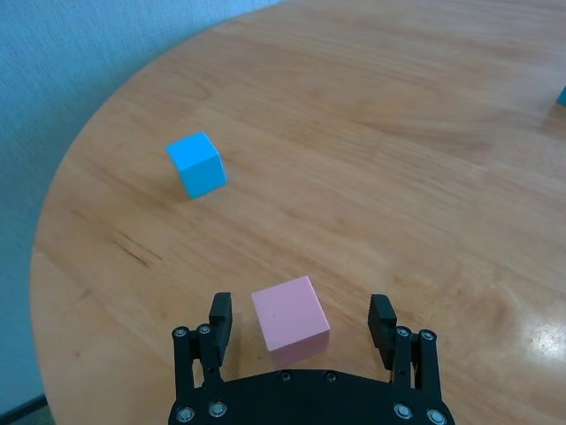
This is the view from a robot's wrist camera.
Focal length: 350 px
Q: Quick one: depth of the pink block @ (x=290, y=320) in m?
A: 0.162
Q: What's the z-distance of point (x=371, y=325) from the camera in m?
A: 0.172
Q: So is point (x=321, y=282) further from the camera than 0.5 m, would you say? Return a boolean.
A: false
Q: In three-dimensional space, how far apart are point (x=19, y=49) and the pink block @ (x=290, y=320) in m?
A: 0.419
